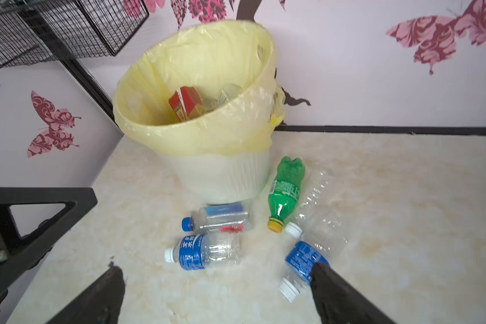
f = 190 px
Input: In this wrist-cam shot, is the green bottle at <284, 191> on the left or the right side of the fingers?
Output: right
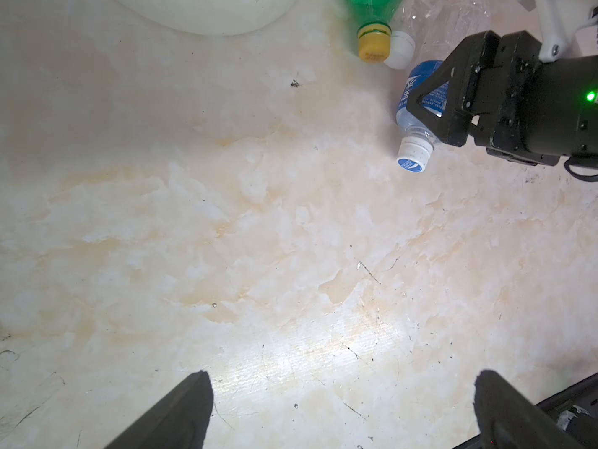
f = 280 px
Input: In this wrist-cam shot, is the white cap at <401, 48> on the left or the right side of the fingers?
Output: right
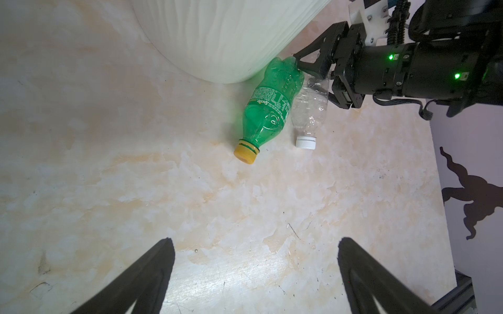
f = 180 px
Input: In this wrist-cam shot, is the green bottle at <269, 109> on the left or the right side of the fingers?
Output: right
